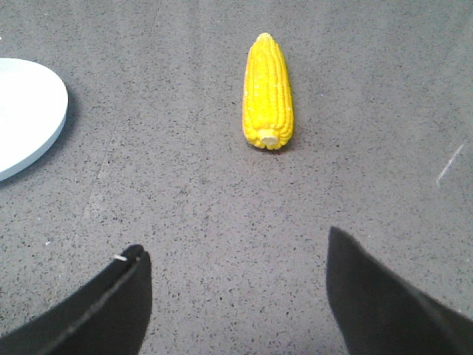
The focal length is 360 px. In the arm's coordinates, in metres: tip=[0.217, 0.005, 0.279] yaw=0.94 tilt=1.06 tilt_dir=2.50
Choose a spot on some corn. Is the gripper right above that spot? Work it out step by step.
Corn: at (267, 90)
Going straight down, the gripper lands: below the image
Offset right in the image ≈ 0.031 m
Offset up in the image ≈ 0.246 m
Image right, in the arm's axes = (cos(yaw), sin(yaw)) = (cos(0.94), sin(0.94)) = (0.590, 0.808)
Image up, in the arm's axes = (-sin(yaw), cos(yaw)) = (-0.808, 0.590)
Move = offset right · image right + offset up · image up = 0.031 · (0.590, 0.808) + 0.246 · (-0.808, 0.590) = (-0.180, 0.170) m
Goal = tip + move = (0.217, 0.005) + (-0.180, 0.170) = (0.037, 0.175) m
Distance to move = √((-0.180)² + 0.170²) = 0.248 m
Lined up (within 0.02 m)? 0.248 ≥ 0.02, so no
